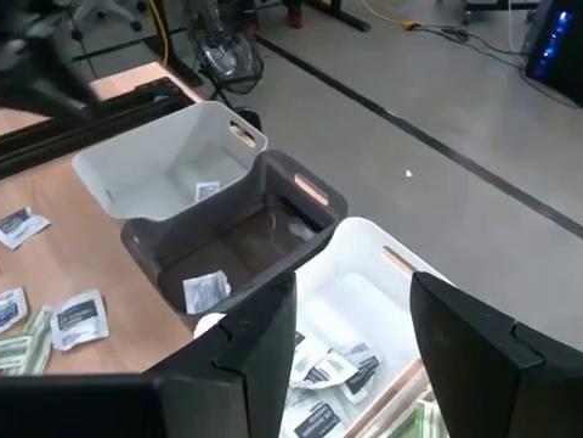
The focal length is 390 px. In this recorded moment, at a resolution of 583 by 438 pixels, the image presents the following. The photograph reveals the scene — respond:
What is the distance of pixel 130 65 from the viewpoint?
265.1cm

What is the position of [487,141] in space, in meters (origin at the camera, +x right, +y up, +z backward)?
(1.034, 0.407, -1.989)

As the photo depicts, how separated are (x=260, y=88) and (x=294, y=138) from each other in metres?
0.541

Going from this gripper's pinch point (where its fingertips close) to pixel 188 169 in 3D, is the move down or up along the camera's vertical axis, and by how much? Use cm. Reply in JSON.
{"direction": "up", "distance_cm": 8.7}

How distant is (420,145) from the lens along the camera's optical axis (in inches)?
77.86

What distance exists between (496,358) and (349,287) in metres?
0.359

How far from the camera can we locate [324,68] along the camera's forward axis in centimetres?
254.0

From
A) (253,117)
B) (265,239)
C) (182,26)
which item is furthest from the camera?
(182,26)

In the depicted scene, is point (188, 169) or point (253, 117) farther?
point (253, 117)

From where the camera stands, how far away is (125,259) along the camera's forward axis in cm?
46.1

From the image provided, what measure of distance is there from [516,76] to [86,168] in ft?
9.061

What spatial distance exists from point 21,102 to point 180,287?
0.720 feet

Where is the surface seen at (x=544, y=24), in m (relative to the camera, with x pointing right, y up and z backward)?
(1.538, 1.180, -2.253)

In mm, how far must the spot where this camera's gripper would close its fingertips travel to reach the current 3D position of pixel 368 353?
281

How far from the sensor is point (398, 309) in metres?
0.392

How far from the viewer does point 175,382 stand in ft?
0.125

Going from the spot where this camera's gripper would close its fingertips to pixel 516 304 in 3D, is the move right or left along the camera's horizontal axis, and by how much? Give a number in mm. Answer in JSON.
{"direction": "right", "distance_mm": 786}

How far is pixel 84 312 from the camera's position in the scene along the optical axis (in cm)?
41.2

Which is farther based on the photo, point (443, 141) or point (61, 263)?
point (443, 141)

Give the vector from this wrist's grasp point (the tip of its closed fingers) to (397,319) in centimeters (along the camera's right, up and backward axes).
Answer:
(8.8, -8.2, -27.9)

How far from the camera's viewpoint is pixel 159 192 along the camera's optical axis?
0.530 metres

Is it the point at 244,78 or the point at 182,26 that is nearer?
the point at 244,78

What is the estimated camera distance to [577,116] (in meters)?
2.132

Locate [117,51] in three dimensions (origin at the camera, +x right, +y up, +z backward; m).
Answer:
(-1.197, 1.153, -2.795)

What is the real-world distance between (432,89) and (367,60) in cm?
52.1

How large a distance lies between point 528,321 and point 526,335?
149.3cm

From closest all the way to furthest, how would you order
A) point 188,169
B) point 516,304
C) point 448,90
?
point 188,169, point 516,304, point 448,90
